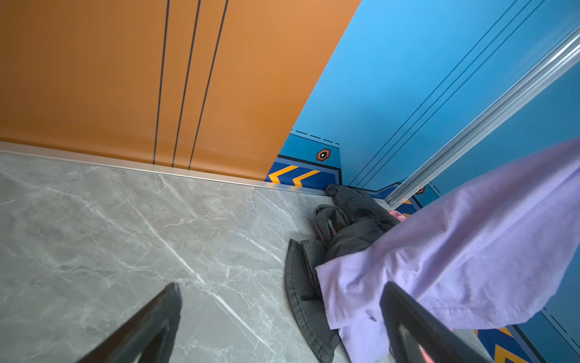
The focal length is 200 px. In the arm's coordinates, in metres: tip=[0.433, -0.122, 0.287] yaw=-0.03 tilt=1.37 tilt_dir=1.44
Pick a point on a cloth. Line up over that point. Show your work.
Cloth: pixel (478, 256)
Where the gripper would land: below the image
Error right in the image ~ 0.314 m
Error up in the image ~ 0.109 m
Image right, in the arm's axes = (cos(yaw), sin(yaw)) = (cos(-0.03), sin(-0.03)) = (1.000, -0.030)
Image up, in the arm's axes = (-sin(yaw), cos(yaw)) = (0.030, 1.000)
Move = error right * image right + error up * image up = 0.314 * (1.000, -0.030) + 0.109 * (0.030, 1.000) = (0.317, 0.100) m
Goal = tip + move = (0.433, -0.122) + (0.317, 0.100) = (0.750, -0.022) m
Distance to move = sqrt(0.317**2 + 0.100**2) = 0.332 m
Already lined up (within 0.02 m)? 0.332 >= 0.02, so no
